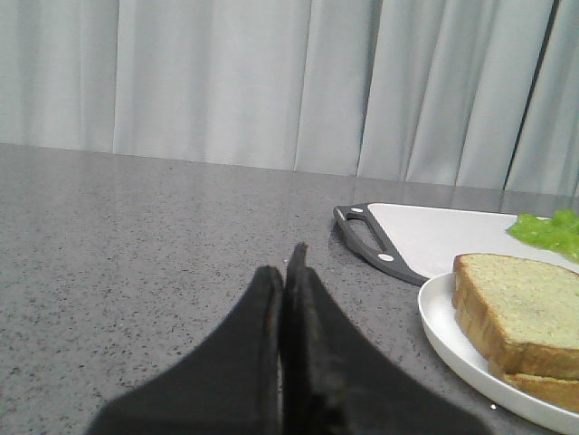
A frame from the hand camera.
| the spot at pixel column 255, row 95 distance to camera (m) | 0.751 |
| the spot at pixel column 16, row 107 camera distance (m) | 0.739 |
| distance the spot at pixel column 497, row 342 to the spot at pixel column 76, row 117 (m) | 0.717 |
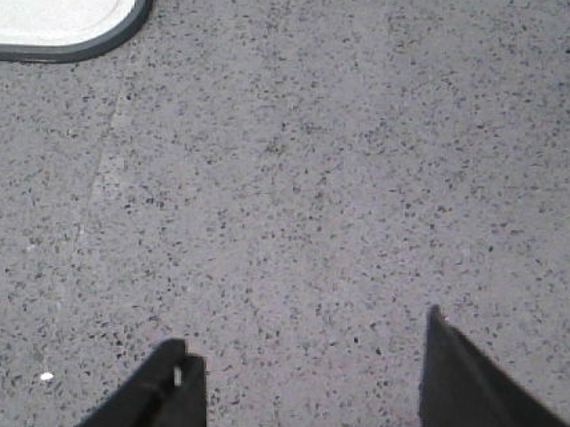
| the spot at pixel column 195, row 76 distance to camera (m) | 0.348 |
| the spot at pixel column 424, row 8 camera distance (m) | 0.367 |
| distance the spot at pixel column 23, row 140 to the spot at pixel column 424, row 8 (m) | 0.226 |
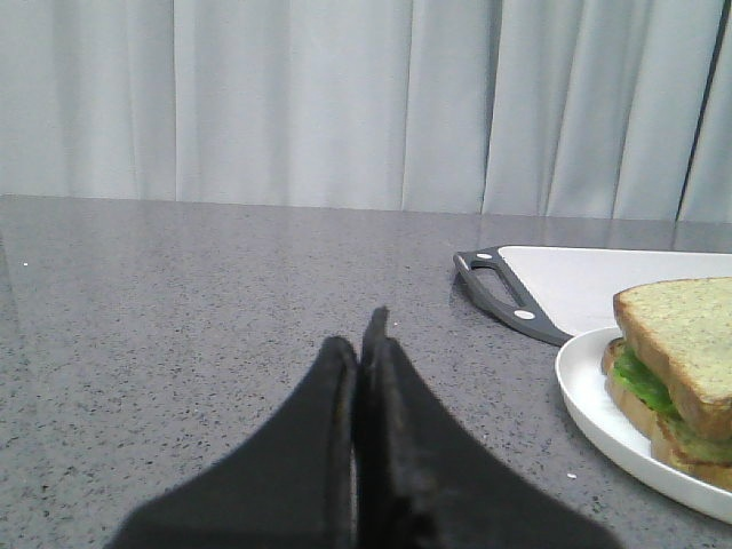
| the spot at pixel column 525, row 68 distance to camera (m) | 0.730 |
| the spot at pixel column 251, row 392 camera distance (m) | 0.322 |
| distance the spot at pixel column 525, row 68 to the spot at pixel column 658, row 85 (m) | 0.179 |
